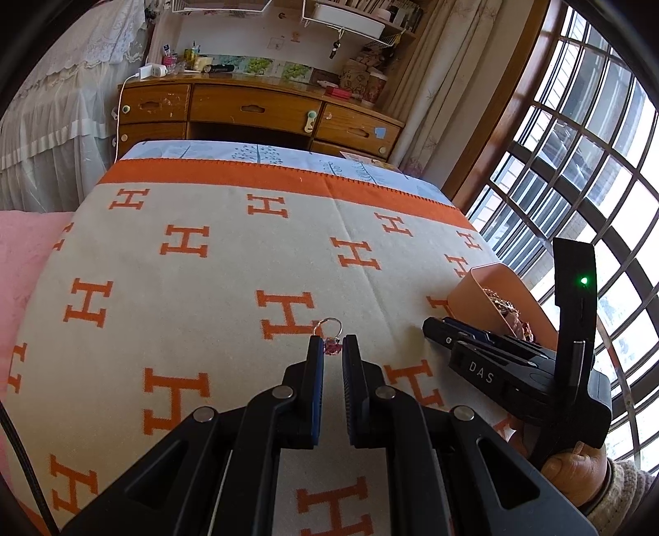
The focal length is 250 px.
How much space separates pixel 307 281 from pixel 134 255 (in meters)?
0.163

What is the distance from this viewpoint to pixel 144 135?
67.5 cm

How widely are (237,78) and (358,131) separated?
54.3 cm

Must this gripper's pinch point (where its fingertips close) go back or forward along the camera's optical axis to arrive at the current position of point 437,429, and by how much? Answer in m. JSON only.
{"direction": "back", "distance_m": 0.065}

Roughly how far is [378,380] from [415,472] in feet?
0.145

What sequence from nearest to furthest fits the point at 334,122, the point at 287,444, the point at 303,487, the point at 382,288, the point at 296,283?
the point at 287,444, the point at 303,487, the point at 296,283, the point at 382,288, the point at 334,122

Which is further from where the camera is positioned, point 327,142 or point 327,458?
point 327,142

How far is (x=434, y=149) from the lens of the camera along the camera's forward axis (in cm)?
89.5

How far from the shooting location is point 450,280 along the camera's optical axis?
29.6 cm

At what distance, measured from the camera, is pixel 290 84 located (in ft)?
2.719

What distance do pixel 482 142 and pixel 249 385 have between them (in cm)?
96.7

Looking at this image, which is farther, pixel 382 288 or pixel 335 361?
pixel 382 288

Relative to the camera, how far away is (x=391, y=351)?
19.9cm

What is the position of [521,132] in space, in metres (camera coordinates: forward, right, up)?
(0.595, 0.698, 0.532)

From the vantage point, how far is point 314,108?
0.777m

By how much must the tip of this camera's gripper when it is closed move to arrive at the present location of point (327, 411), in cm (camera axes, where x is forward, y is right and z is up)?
(2.0, 0.0, -5.2)

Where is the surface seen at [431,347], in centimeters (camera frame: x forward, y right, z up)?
(21.3, 9.5, -6.2)

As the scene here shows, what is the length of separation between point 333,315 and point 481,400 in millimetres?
164

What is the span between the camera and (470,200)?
844 mm

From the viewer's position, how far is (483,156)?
2.300 feet

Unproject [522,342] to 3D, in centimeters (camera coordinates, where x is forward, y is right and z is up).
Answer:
(16.7, 16.9, -5.4)

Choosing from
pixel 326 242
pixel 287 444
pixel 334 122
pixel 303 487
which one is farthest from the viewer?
pixel 334 122

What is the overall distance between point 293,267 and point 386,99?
3.872 ft

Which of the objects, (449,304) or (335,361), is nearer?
(335,361)

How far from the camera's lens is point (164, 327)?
151 mm

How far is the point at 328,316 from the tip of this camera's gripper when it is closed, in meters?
0.074

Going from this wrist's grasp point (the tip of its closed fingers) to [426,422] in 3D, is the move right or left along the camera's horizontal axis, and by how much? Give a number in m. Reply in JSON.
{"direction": "right", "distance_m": 0.032}
